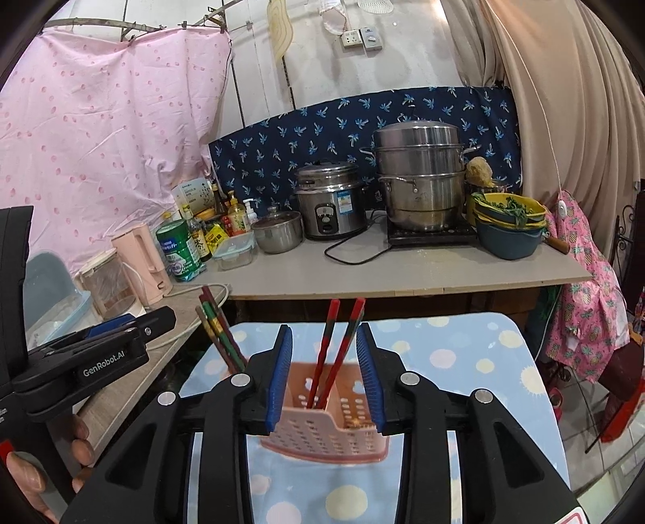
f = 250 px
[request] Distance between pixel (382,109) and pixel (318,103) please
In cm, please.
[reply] 26.7 cm
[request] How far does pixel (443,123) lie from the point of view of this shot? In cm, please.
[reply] 55.4 cm
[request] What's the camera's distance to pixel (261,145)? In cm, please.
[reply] 102.8 cm
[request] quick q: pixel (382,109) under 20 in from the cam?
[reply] No
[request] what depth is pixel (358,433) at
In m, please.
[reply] 0.216 m
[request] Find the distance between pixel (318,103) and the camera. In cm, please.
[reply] 87.7 cm
